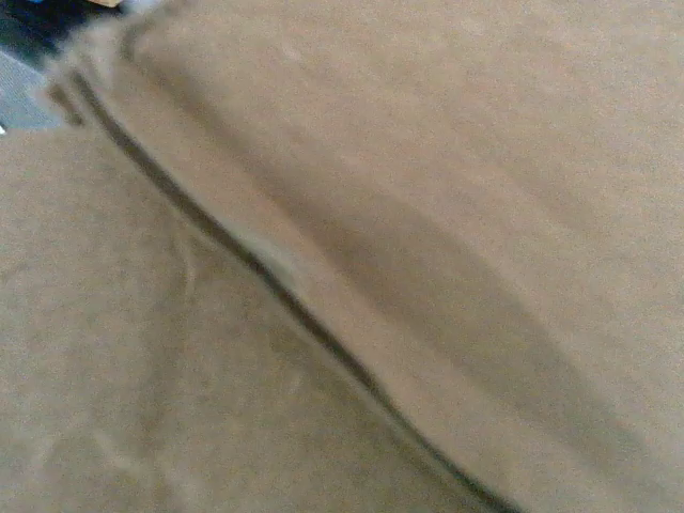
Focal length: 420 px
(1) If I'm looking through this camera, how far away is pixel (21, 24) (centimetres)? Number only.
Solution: 23.9
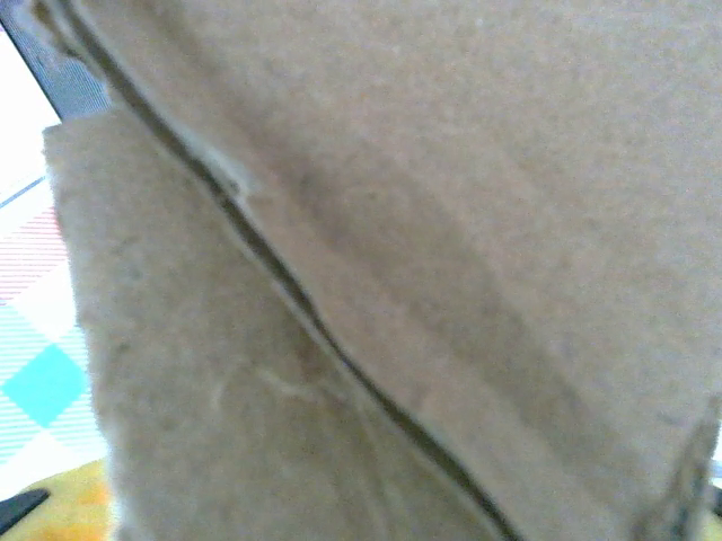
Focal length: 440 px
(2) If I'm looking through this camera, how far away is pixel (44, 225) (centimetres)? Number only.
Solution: 70.3
